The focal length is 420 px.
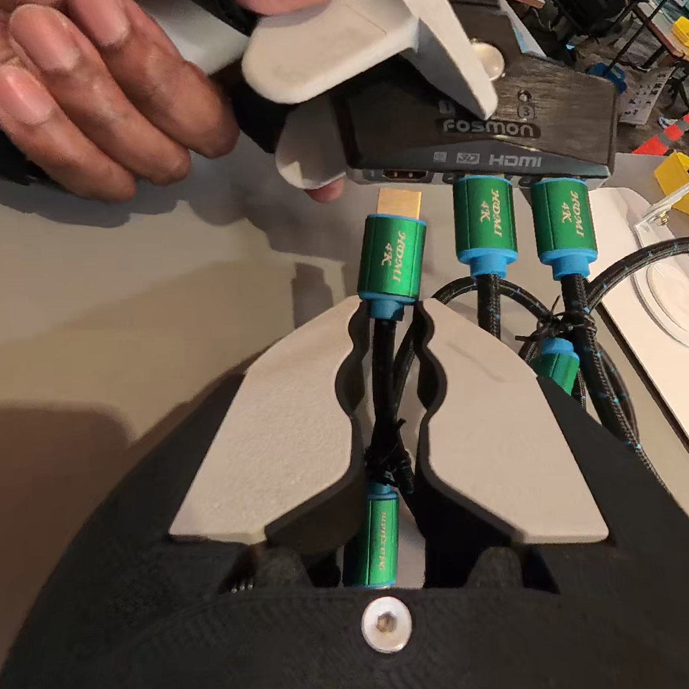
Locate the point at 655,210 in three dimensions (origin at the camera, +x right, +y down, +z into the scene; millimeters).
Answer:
(253, -109, 310)

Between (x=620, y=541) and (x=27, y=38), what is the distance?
17.7cm

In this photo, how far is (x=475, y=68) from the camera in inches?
4.63

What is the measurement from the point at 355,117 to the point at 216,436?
104mm

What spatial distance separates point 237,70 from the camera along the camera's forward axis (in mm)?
156

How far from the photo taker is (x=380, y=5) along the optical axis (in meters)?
0.114

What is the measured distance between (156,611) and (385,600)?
0.030 m

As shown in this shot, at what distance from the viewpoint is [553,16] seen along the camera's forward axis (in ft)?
12.005

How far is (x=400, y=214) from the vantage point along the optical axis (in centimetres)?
13.2

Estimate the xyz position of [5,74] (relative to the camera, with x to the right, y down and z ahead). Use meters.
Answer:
(-0.087, -0.072, 0.122)

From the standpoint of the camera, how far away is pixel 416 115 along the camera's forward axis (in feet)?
0.424

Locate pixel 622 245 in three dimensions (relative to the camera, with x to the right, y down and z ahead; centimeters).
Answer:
(22.4, -8.0, 30.9)

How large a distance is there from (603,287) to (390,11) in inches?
4.43

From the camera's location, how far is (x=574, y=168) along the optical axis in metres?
0.128

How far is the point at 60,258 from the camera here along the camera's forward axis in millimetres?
163

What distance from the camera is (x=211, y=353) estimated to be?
16.6 centimetres

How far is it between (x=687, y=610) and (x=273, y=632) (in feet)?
0.171
